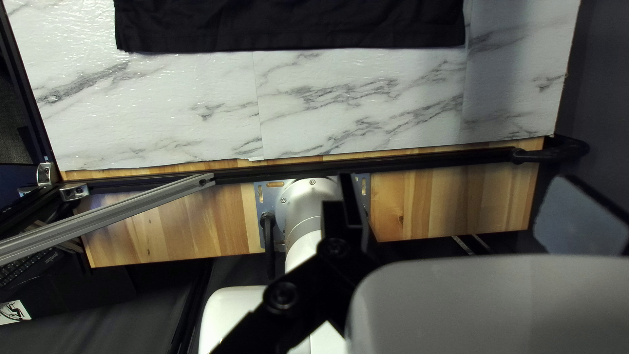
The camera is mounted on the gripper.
Q: Which one is more in the foreground, the point at x=305, y=137 or the point at x=524, y=313? Reply in plain English.
A: It looks like the point at x=524, y=313 is nearer.
Q: does the point at x=295, y=215 sit further than 30 centimetres away from the lens
True or false?
A: true
Q: camera to the point at x=118, y=180 distance pls
In cm, please. Reply in plain English.
A: 52.5 centimetres from the camera.
Q: What's the distance to the point at x=118, y=235 from the camera position, in cm? Reply in plain English.
A: It's about 57.1 centimetres away.
